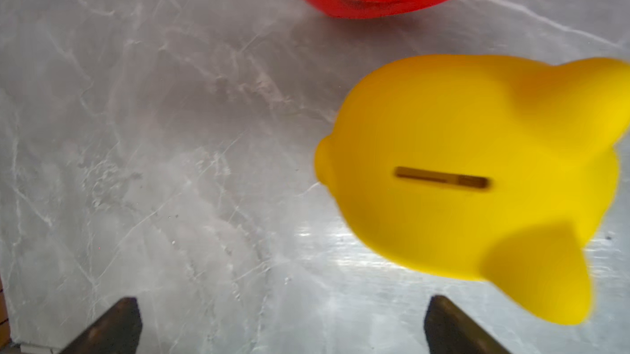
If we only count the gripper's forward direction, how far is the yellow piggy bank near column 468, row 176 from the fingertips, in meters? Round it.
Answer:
It's 0.03 m.
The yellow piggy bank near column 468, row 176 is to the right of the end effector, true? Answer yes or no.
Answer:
Yes
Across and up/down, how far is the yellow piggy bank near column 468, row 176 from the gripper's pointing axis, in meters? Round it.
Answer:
Move 0.07 m right and 0.03 m up.
